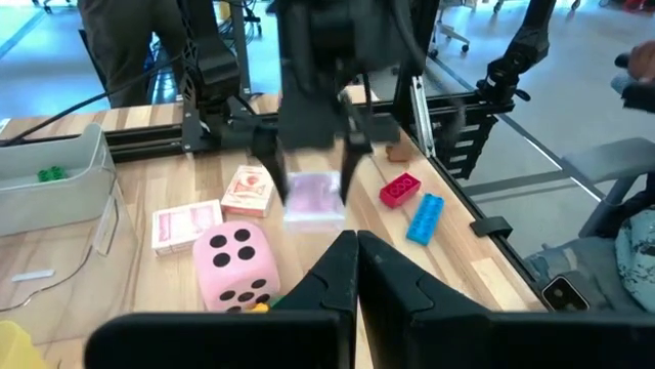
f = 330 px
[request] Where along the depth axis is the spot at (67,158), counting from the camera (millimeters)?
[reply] 524 millimeters.
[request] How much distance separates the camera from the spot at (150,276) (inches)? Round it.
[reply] 16 inches.
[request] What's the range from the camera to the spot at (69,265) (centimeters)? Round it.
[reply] 42 centimeters.
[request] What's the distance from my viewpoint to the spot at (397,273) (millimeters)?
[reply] 74 millimeters.
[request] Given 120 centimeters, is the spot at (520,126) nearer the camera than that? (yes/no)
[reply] No.
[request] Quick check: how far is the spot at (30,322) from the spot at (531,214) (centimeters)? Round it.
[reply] 199 centimeters.
